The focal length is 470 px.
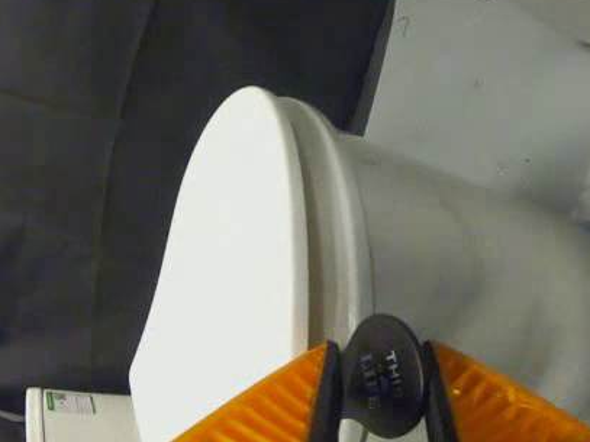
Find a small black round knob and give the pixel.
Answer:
[383, 399]

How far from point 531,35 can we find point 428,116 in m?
0.207

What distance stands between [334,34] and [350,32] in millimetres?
42

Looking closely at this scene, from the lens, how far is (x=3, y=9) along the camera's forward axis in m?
0.750

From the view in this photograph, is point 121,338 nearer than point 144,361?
No

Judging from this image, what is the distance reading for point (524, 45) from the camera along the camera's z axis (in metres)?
0.457

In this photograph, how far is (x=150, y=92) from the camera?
0.924 meters

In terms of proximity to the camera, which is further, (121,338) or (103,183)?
(121,338)

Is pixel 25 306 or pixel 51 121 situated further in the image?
pixel 25 306

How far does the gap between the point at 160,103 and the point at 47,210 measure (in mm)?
376

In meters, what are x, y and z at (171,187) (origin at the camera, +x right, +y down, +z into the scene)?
(-0.275, -0.077, 1.031)

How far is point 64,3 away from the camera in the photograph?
31.02 inches

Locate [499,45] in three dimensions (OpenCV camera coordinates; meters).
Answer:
(0.241, -0.238, 0.494)

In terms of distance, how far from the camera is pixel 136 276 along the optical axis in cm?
109.8

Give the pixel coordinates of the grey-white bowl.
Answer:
[487, 277]

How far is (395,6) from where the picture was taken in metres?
0.984

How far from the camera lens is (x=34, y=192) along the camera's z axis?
93.6 centimetres

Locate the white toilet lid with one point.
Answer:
[223, 247]

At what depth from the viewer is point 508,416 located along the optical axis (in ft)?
0.322

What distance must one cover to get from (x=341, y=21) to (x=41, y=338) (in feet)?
3.861
